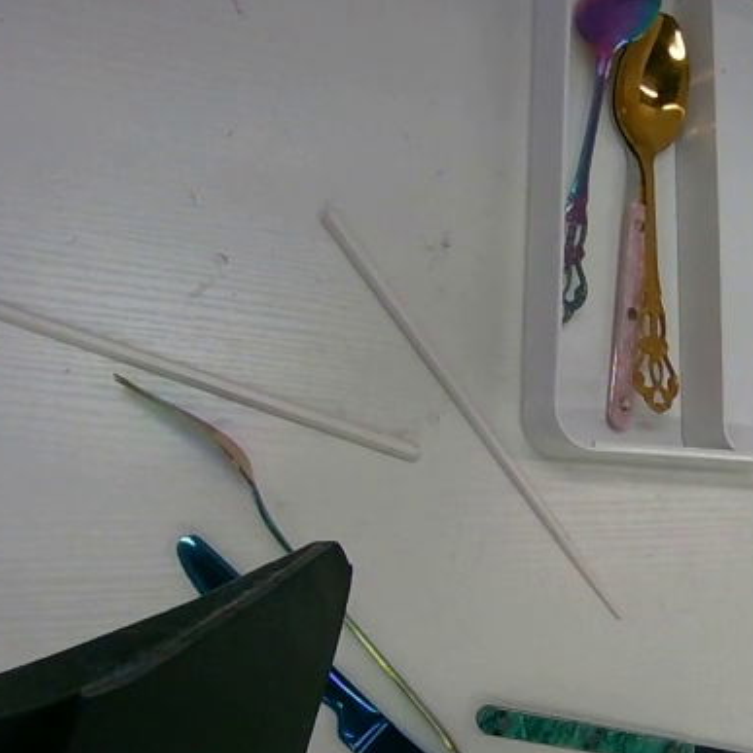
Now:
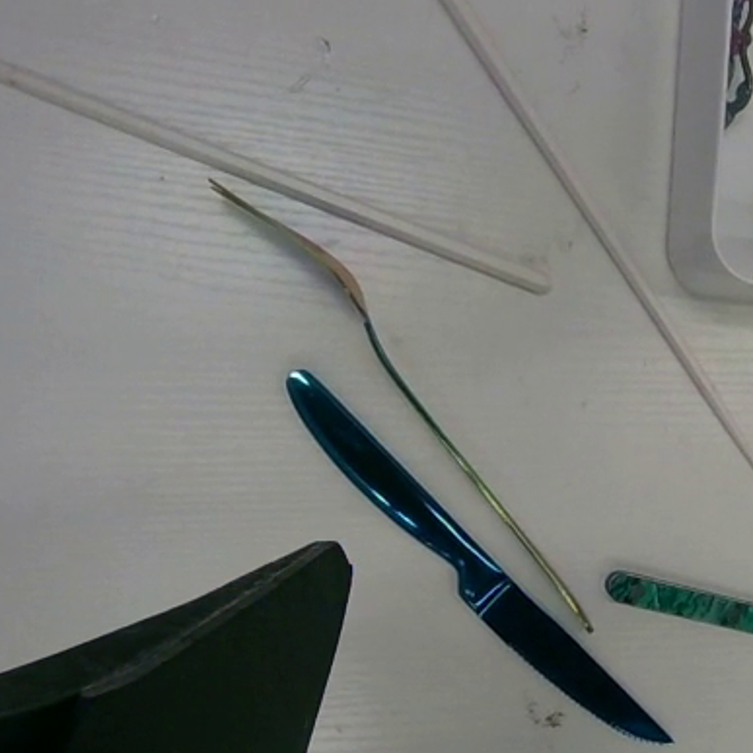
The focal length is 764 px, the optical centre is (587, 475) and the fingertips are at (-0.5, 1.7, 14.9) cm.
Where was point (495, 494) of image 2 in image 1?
[372, 639]
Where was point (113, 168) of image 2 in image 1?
[22, 363]
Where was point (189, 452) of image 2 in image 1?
[78, 615]
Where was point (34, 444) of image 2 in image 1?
out of view
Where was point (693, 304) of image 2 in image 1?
[547, 465]
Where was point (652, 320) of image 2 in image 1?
[511, 479]
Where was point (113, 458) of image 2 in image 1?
[1, 624]
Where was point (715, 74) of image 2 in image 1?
[553, 280]
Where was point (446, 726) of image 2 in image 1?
out of view
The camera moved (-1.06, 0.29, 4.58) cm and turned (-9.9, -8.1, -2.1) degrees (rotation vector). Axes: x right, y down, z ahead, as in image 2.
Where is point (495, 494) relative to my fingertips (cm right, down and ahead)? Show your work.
Same point in image 1: (372, 639)
Lens distortion: small, but there's too little parallax to triangulate reliably
Estimated depth ≈ 29.7 cm
Right of the camera = (x − centre x) × depth ÷ focal length = (495 − 587) × 29.7 ÷ 764 = -3.6 cm
Down from the camera = (y − centre y) × depth ÷ focal length = (494 − 475) × 29.7 ÷ 764 = 0.7 cm
From the fingertips = (right, down, depth) − fingertips = (-3.6, 0.7, 29.7) − (-0.5, 1.7, 14.9) = (-3.1, -1.0, 14.8) cm
Between the fingers? no
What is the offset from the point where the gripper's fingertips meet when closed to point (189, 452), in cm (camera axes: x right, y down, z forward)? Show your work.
Same point in image 1: (78, 615)
Lens distortion: too large to triangulate
Estimated depth ≈ 26.3 cm
Right of the camera ≈ -13.9 cm
Down from the camera ≈ -0.8 cm
From the fingertips = (right, down, depth) − fingertips = (-13.9, -0.8, 26.3) − (-0.5, 1.7, 14.9) = (-13.4, -2.5, 11.4) cm
Between the fingers? no
